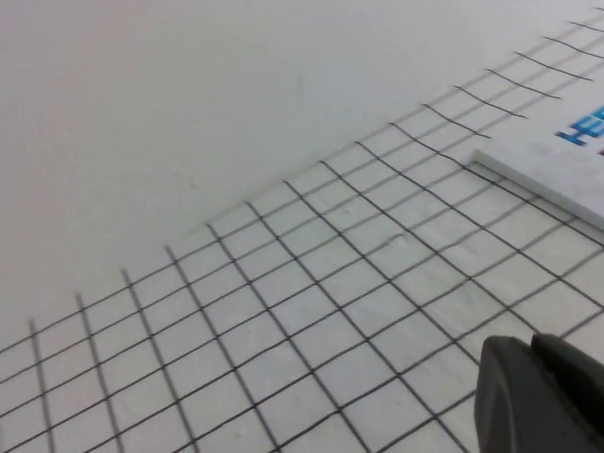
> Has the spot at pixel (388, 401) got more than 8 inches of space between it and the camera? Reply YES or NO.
YES.
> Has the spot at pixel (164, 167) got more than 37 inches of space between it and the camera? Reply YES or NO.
NO.
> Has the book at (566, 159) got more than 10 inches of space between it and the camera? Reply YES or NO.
YES.
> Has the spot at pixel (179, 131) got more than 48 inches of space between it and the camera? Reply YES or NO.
NO.
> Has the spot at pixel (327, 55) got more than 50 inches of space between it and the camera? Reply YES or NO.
NO.
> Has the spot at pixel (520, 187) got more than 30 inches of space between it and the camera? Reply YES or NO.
NO.
